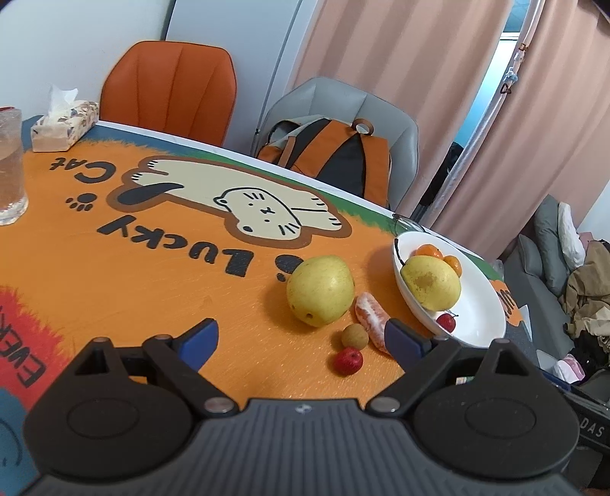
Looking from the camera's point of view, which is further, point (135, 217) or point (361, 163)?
point (361, 163)

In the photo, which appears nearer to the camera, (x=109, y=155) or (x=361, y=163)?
(x=109, y=155)

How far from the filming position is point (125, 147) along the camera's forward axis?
39.5cm

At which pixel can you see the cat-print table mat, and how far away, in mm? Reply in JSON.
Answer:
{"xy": [114, 275], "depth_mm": 226}

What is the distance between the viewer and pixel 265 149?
719 millimetres

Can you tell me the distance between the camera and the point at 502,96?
1084 millimetres

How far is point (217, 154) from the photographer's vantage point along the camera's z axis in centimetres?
46.4

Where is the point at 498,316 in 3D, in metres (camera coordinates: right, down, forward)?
(0.283, 0.090, 0.332)

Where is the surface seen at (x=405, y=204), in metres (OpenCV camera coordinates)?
(0.631, -0.307, 1.646)

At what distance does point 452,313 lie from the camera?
1.140 feet

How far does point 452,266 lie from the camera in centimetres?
37.7

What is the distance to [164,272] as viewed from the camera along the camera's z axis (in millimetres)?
252

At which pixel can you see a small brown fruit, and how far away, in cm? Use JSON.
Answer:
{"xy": [354, 336], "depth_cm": 24.8}

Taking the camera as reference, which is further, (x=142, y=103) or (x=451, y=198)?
(x=451, y=198)

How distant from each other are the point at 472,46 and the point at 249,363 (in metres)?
1.710

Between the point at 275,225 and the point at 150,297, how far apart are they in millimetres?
189

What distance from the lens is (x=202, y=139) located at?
2.938ft

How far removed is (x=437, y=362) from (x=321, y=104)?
852 millimetres

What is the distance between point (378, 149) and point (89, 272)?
2.346 feet
